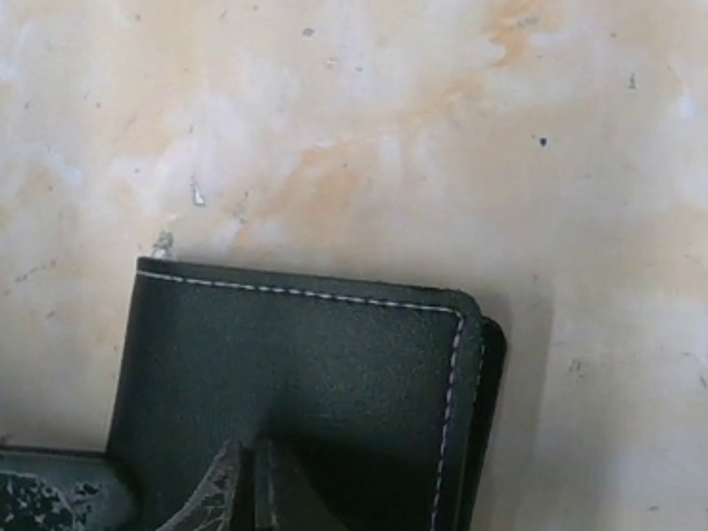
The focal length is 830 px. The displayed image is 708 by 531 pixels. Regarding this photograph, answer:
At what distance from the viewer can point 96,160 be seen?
0.189 meters

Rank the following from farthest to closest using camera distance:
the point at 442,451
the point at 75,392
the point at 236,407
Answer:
the point at 75,392, the point at 236,407, the point at 442,451

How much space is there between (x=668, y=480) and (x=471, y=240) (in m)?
0.052

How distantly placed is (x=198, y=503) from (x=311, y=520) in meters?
0.017

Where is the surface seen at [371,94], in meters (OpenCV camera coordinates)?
(0.003, -0.032, 0.164)

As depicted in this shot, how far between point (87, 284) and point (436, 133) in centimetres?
8.7

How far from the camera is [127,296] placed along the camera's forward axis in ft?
0.601

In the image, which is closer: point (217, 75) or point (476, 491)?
point (476, 491)

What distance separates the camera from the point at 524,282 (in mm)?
149

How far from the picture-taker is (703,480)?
5.31 inches

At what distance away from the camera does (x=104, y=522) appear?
6.37 inches

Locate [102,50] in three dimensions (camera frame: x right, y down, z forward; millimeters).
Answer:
(-58, -49, 191)

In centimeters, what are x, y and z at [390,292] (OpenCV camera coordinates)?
(0.6, 0.5, 14.7)

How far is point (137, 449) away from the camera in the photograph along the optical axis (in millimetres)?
170

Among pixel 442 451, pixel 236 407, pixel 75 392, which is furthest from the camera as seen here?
pixel 75 392

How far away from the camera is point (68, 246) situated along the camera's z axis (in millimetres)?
191

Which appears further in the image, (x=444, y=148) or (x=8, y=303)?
(x=8, y=303)

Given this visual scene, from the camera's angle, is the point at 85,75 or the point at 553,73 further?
the point at 85,75

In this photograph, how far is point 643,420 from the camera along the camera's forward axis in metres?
0.139

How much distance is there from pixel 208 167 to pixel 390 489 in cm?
7.9

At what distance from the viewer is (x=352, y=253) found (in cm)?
16.2

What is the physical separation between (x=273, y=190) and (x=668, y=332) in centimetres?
7.9
